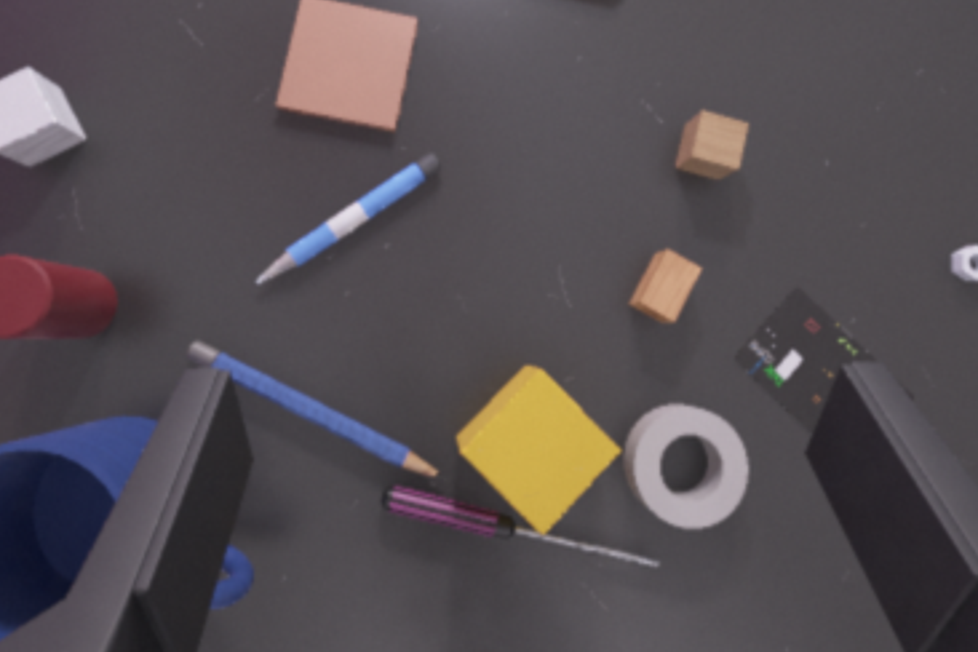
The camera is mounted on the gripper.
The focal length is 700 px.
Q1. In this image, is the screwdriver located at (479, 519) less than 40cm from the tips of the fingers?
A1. Yes

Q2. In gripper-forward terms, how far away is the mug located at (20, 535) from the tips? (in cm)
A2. About 10.7cm

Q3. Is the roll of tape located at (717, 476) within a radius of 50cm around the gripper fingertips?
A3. Yes

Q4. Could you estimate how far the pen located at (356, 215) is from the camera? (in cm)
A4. About 35.8cm

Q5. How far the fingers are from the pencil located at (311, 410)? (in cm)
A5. About 24.2cm

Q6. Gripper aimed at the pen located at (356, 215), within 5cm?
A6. No

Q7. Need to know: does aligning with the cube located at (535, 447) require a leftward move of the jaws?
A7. No

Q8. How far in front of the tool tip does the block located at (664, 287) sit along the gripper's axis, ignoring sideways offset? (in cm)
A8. About 19.0cm

